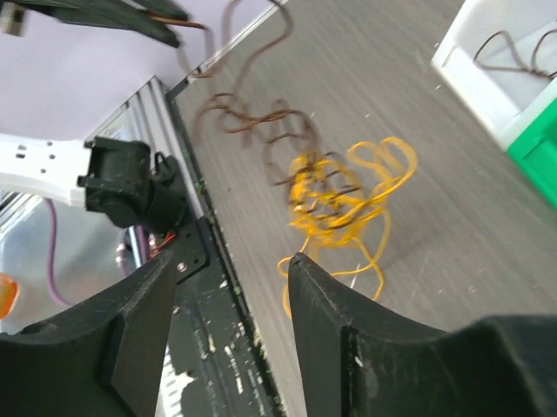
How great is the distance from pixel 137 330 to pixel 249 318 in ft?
1.097

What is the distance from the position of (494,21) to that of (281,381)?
382mm

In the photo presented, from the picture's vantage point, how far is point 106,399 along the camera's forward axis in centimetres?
6.8

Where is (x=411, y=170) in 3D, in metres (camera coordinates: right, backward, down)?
(0.129, -0.385, -0.037)

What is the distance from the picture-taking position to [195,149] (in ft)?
1.815

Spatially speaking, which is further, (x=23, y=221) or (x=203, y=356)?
(x=23, y=221)

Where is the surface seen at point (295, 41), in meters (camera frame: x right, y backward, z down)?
(0.023, -0.535, -0.235)

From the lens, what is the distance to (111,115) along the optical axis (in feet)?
2.297

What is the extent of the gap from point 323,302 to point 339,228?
0.306 meters

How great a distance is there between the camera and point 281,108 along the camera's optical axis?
0.501 meters

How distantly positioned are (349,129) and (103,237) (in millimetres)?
409

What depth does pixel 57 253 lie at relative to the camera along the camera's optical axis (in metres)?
0.621

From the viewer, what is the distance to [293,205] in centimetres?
43.4

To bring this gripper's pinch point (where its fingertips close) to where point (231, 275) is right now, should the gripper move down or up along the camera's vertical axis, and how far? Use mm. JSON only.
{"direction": "down", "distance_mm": 60}

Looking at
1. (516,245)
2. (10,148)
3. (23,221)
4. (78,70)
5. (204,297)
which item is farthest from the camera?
(23,221)

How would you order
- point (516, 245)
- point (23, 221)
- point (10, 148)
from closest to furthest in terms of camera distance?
point (516, 245) → point (10, 148) → point (23, 221)

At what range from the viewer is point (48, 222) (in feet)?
2.207

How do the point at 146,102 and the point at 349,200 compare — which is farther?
the point at 146,102

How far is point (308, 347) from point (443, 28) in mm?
433

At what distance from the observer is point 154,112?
0.637 m

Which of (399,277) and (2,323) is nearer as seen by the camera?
(399,277)

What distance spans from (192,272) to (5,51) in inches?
18.25

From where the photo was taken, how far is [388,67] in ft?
1.457

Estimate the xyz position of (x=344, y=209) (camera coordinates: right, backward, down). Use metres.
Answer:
(0.067, -0.400, 0.001)

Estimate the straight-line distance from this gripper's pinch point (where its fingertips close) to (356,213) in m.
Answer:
0.259

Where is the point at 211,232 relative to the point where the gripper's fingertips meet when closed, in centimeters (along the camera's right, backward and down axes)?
(-6.8, -33.0, 1.1)

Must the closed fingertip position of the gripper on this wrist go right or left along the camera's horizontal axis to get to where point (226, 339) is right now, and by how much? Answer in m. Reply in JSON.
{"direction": "left", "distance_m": 0.038}
